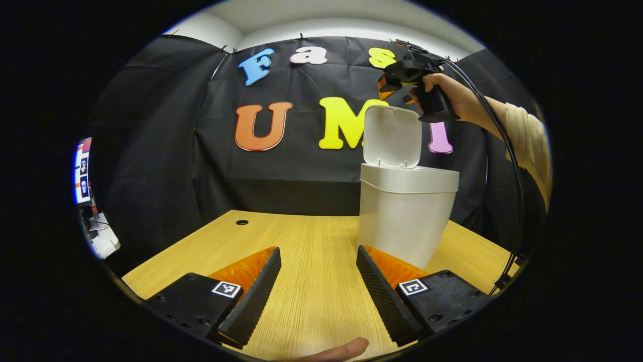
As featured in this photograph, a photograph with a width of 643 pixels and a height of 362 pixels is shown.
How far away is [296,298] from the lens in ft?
0.73

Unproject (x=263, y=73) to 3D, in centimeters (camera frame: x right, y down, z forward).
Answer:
(-29.8, -67.4, 61.4)

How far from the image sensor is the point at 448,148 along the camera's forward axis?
1.928 ft

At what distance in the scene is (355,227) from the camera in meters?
0.59

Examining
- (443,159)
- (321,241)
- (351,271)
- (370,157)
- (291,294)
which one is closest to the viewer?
(291,294)

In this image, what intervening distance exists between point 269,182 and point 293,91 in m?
0.51

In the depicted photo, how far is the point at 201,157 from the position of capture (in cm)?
64.1

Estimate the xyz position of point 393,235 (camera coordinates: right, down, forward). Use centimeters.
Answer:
(12.9, 9.8, 24.9)

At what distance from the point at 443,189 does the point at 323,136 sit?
1.835 ft

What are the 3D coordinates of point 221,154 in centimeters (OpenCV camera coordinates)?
(-47.5, -17.0, 65.8)

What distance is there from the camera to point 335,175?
678mm

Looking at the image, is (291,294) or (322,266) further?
(322,266)

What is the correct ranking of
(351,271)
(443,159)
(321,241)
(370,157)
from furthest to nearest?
(443,159)
(321,241)
(370,157)
(351,271)

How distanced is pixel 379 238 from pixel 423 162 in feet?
1.93

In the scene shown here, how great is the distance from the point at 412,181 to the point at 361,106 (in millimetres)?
595

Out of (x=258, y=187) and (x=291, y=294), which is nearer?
(x=291, y=294)

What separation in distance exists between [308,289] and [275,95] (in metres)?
0.84

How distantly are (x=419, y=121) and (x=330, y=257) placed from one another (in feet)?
1.54

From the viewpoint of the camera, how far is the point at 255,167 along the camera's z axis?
2.240 feet

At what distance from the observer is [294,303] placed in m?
0.21

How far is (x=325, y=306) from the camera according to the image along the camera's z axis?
203 millimetres

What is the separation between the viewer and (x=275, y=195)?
71.0cm

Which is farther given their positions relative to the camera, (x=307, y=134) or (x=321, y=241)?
(x=307, y=134)
